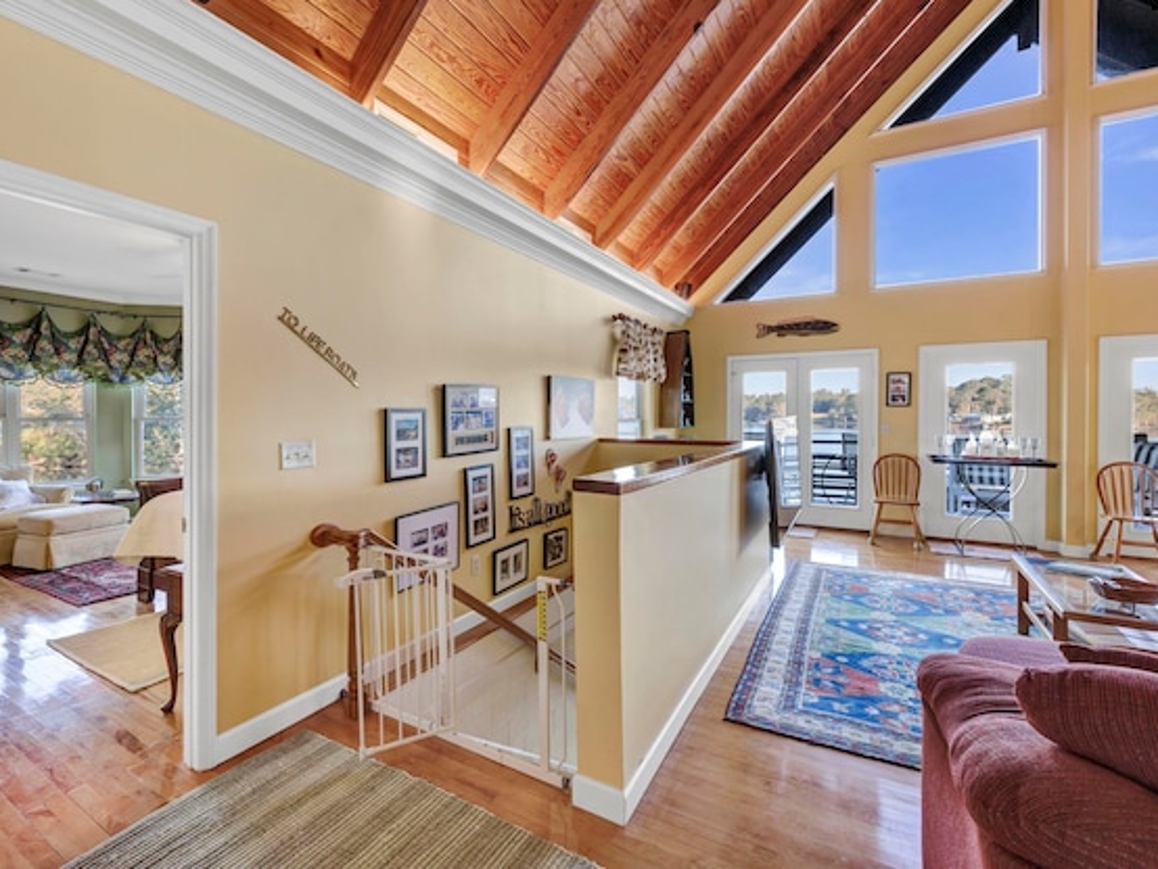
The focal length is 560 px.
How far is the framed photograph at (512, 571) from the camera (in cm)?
405.9
